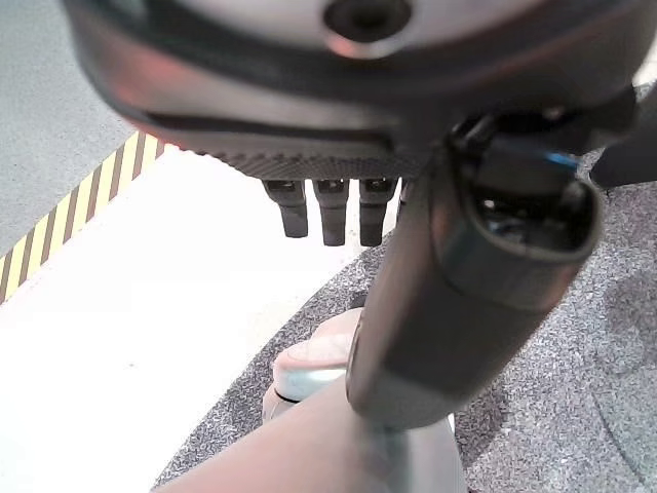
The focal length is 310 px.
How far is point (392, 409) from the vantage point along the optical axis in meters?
0.085

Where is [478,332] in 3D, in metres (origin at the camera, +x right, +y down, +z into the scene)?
(0.023, 0.013, 0.053)

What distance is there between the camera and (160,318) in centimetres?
51.7

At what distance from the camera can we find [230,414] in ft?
1.583

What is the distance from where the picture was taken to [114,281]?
0.535m

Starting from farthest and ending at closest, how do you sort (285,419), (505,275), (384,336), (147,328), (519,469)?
(147,328), (519,469), (285,419), (384,336), (505,275)

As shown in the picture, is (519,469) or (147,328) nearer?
(519,469)

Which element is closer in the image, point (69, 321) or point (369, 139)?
point (369, 139)

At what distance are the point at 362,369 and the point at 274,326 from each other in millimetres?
437

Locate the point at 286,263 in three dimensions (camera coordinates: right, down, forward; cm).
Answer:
(-9.4, 0.9, 50.9)

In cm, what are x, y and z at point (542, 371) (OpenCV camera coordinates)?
(27.8, 15.9, 43.7)

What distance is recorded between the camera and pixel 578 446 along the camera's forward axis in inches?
16.61

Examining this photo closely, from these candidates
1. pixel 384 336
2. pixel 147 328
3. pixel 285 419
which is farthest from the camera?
pixel 147 328

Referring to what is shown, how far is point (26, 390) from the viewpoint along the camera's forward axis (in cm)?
52.2

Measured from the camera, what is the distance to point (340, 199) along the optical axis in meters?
0.148

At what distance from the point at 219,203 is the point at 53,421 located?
45.4cm

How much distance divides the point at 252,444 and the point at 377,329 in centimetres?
5.1

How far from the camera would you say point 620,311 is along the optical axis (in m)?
0.438

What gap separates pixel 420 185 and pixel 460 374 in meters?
0.039

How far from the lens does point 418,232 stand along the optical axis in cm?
5.0

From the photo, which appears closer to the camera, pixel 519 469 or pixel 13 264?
pixel 519 469

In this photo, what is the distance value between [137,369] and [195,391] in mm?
108

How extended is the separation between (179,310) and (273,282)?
0.166 metres
